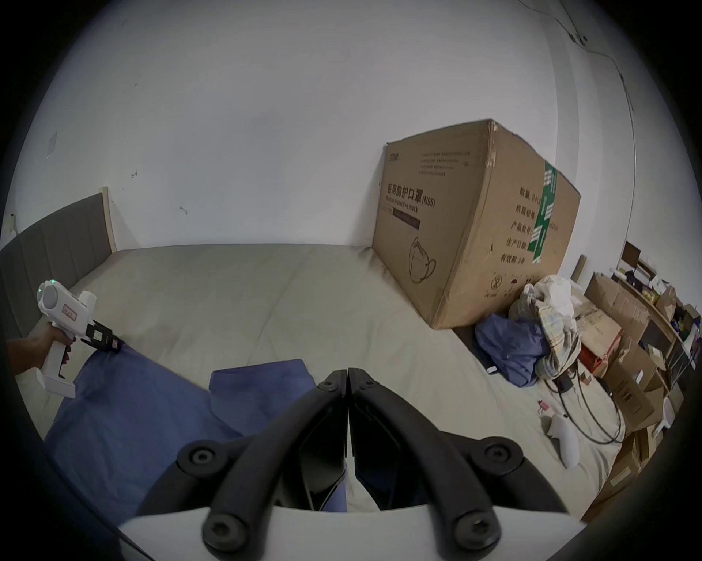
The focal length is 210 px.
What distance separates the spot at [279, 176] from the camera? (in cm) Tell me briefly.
The spot at [279, 176] appears at a camera distance of 77.8cm.

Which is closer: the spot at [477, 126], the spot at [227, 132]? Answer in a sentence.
Between the spot at [477, 126] and the spot at [227, 132], the one more in the foreground is the spot at [477, 126].

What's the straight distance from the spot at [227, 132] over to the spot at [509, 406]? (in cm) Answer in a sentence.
Taking depth into account, the spot at [227, 132] and the spot at [509, 406] are 125.1cm apart.

